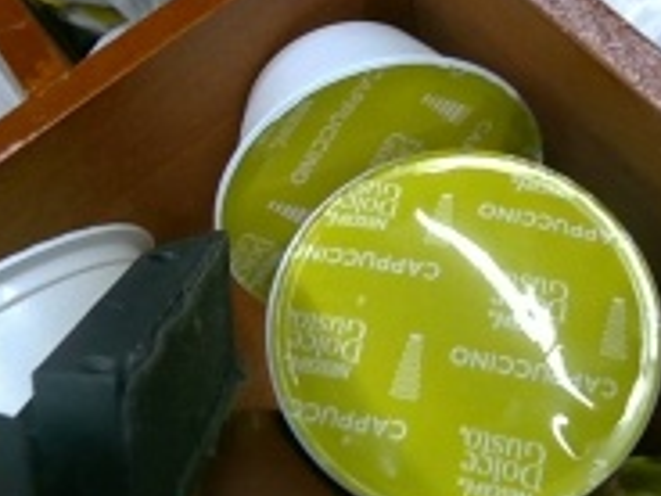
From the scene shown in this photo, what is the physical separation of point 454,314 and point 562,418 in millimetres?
19

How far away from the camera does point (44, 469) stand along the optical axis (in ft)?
0.215

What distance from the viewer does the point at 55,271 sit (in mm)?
115

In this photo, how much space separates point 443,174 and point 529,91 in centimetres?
2.1

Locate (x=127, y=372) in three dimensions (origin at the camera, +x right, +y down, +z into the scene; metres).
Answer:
(-0.016, 0.010, 0.066)

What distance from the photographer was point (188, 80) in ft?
0.412

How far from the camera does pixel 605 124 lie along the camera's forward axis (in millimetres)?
107

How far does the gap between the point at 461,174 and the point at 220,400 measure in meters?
0.047

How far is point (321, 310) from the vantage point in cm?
10.7

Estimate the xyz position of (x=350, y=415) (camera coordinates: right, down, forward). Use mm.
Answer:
(3, 21, 101)

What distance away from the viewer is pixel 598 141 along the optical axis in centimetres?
11.1

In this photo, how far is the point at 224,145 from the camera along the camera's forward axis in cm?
13.9

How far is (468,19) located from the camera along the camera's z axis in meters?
0.123

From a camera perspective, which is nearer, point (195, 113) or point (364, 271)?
point (364, 271)

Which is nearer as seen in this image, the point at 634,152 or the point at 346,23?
the point at 634,152

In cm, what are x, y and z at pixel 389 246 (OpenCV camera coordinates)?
(0.9, 0.0, 10.9)

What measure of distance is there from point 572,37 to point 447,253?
34 mm

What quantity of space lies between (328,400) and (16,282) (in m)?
0.047

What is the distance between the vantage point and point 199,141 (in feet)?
0.445

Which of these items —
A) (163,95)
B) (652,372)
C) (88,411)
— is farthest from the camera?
(163,95)

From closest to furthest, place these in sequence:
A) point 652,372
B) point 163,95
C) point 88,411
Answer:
1. point 88,411
2. point 652,372
3. point 163,95

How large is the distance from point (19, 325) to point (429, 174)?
61mm
